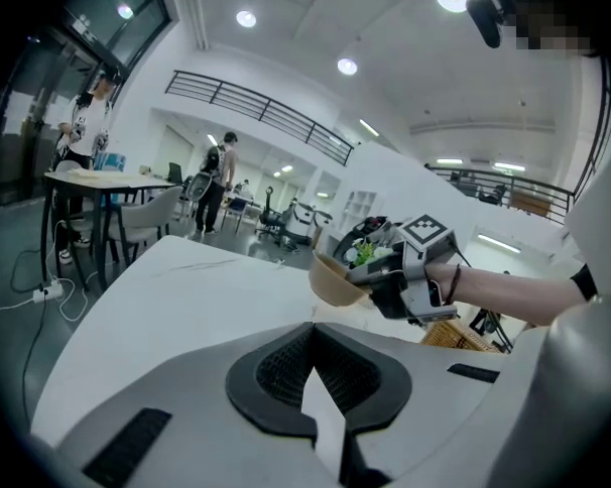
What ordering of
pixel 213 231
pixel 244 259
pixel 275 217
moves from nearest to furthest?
1. pixel 244 259
2. pixel 213 231
3. pixel 275 217

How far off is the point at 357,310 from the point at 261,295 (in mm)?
249

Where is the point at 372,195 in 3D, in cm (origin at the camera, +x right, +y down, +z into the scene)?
(149.1, -110.3, 316.1)

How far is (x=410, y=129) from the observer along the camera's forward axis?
4767 millimetres

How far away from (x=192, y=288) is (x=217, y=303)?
47 mm

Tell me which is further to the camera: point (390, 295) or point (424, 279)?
point (390, 295)

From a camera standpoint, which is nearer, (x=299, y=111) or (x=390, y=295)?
(x=390, y=295)

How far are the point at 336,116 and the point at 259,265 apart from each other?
19.558 ft

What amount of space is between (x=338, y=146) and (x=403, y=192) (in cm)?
310.2

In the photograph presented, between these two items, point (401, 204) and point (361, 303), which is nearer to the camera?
point (361, 303)

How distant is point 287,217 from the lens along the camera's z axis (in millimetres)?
3972

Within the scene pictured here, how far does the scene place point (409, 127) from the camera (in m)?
4.72

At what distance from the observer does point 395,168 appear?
9.520 ft

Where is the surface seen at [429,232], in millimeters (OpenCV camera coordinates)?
(182, -18, 188)

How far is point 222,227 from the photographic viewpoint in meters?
2.83

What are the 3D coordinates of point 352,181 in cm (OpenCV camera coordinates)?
(136.0, -182.2, 417.7)

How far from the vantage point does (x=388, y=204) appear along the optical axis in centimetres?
293.2

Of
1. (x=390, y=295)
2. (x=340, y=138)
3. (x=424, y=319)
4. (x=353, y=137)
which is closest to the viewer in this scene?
(x=424, y=319)

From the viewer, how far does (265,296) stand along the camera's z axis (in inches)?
10.54

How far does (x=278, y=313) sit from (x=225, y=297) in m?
0.09

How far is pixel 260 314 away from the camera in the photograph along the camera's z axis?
218 mm

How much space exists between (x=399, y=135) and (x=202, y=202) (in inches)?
286.52

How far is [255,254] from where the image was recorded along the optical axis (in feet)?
7.72
